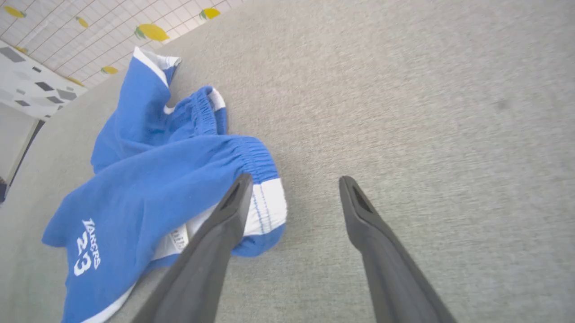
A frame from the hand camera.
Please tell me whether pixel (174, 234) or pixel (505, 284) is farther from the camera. Pixel (174, 234), I'd say.
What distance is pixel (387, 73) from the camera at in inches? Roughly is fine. 7 inches, roughly.
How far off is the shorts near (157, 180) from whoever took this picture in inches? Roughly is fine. That's 7 inches.
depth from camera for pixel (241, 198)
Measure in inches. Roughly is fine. Maybe 4 inches.
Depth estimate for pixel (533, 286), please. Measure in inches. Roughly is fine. Its depth is about 4 inches.
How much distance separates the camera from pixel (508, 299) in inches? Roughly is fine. It's roughly 4 inches from the lens.
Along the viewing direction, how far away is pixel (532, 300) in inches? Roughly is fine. It's 4 inches away.
